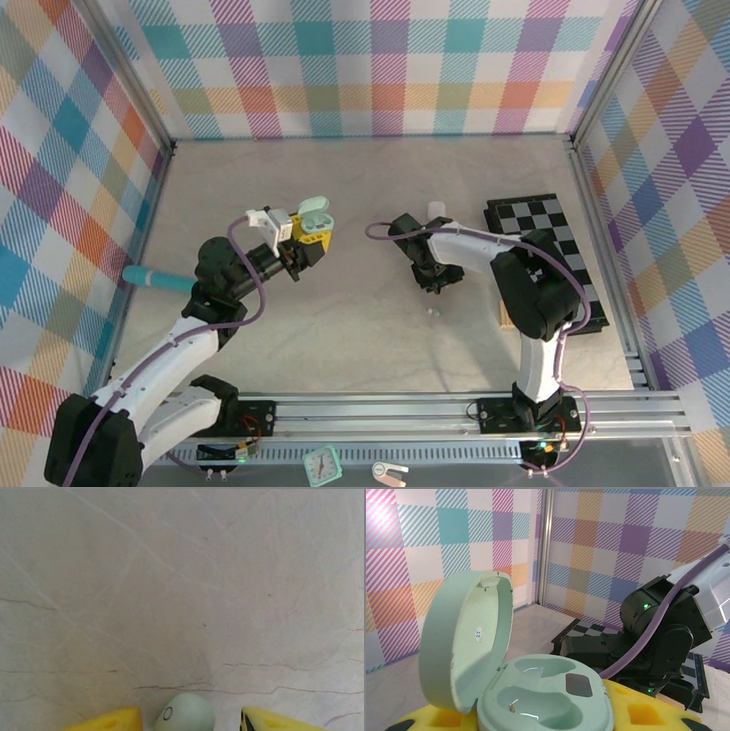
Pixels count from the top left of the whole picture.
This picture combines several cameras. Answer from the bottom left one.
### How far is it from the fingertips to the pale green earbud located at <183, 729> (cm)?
Approx. 0.4cm

